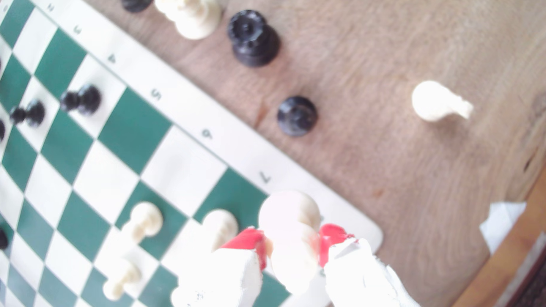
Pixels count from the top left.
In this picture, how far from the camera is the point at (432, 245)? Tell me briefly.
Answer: 19.7 centimeters.
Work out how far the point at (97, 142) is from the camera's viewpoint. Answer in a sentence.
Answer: It's 19.4 centimeters away.
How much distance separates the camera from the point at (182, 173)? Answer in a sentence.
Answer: The depth is 19.4 centimeters.
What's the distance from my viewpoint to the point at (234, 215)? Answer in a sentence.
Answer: It's roughly 19.6 centimeters from the lens.
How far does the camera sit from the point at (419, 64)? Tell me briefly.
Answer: Looks like 18.4 centimeters.
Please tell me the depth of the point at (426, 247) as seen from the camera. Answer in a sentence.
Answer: That's 19.7 centimeters.
